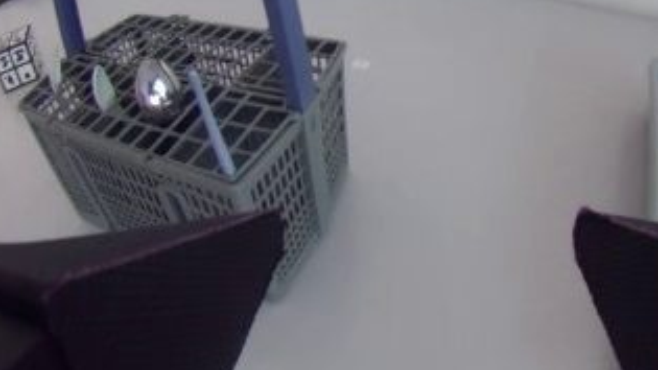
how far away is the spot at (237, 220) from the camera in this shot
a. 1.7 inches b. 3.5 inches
b. 3.5 inches
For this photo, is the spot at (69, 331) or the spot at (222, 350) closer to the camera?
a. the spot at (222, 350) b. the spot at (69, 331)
b. the spot at (69, 331)
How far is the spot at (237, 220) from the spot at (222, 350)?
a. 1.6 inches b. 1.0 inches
b. 1.0 inches
